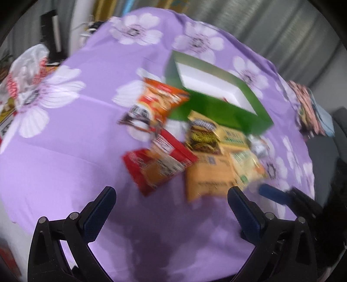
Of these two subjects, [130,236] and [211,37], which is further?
[211,37]

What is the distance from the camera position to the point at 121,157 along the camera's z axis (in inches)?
6.50

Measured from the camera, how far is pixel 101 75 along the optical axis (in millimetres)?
232

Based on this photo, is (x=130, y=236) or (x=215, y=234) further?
(x=215, y=234)

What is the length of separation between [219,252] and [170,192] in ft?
0.37

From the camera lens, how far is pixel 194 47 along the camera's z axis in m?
0.46

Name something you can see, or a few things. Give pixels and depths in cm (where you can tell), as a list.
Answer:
- orange chip bag (160,102): 18.3 cm
- white plastic bag (28,72)
- red packet (158,167): 15.6 cm
- green box (219,108): 22.2 cm

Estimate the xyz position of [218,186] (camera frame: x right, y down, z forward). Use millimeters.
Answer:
(60, 49, 161)

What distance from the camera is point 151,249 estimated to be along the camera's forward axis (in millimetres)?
116

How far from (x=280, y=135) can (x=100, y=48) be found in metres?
0.75

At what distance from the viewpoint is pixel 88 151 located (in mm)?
151

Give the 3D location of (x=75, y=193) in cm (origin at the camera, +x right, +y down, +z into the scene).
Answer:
(-11.1, 5.2, 11.7)

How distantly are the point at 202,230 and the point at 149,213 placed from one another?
0.241 feet

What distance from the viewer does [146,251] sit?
4.45 inches

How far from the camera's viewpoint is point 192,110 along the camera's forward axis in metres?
0.22

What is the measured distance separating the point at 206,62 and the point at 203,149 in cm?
28.1

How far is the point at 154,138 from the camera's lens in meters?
0.18

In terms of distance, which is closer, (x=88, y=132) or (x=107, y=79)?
(x=88, y=132)
